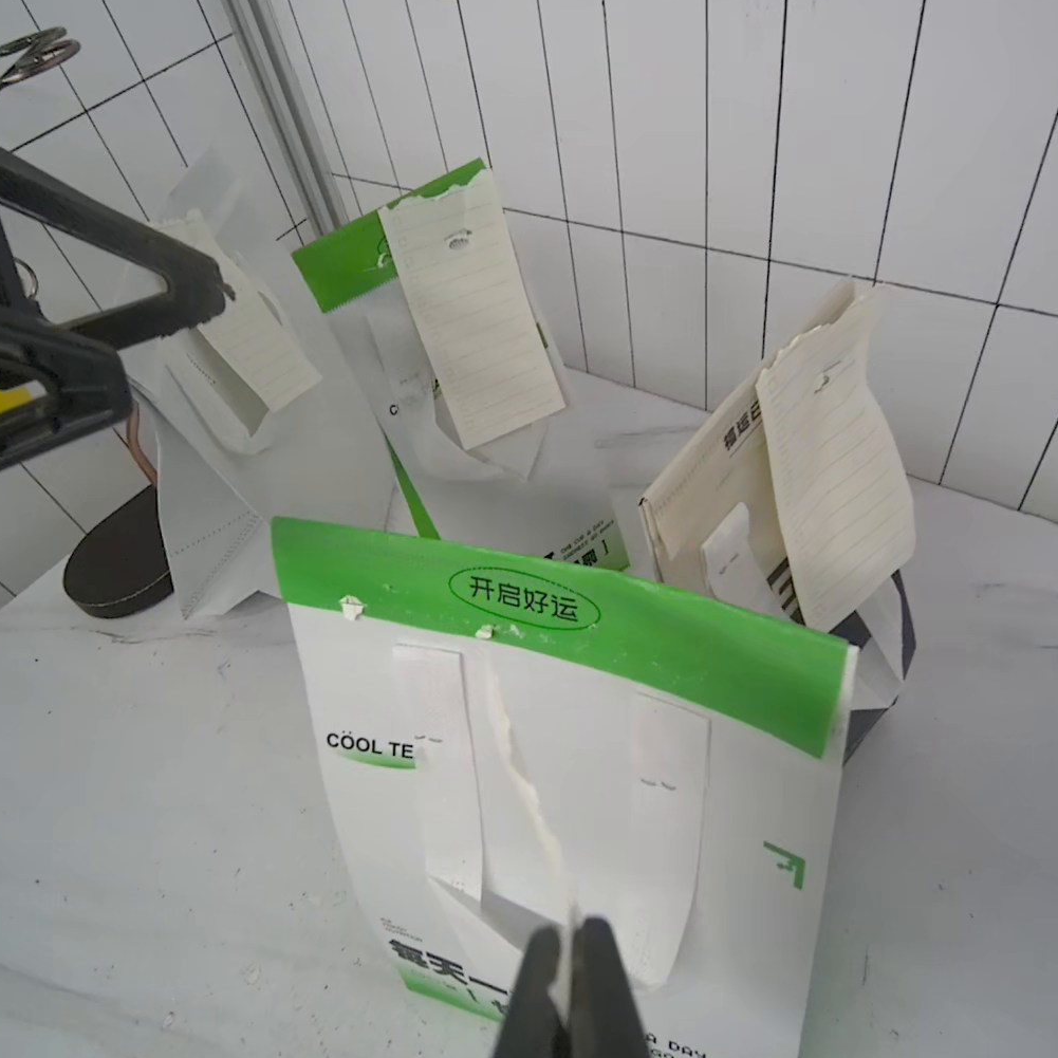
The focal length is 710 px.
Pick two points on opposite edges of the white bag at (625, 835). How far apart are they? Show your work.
Actual size: about 19.1 cm
Edges: (324, 781), (826, 871)
Size in pixels = sqrt((826 - 324)^2 + (871 - 781)^2) = 510 px
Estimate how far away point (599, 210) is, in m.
0.589
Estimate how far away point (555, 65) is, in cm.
53.0
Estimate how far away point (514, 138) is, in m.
0.596
